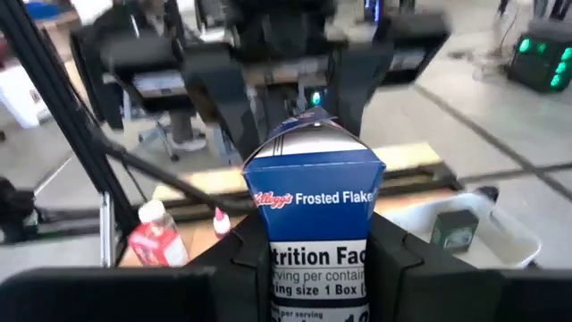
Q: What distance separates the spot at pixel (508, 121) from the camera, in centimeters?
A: Maybe 242.7 cm.
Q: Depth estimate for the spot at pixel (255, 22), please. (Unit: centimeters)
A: It's about 15.7 cm away.
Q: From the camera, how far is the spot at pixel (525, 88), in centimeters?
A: Around 289.6 cm.
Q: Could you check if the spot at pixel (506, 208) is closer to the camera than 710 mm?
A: No
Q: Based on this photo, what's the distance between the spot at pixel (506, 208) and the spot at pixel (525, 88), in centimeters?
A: Roughly 197.1 cm.
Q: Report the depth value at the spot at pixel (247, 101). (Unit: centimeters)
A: Somewhere near 14.9 cm.
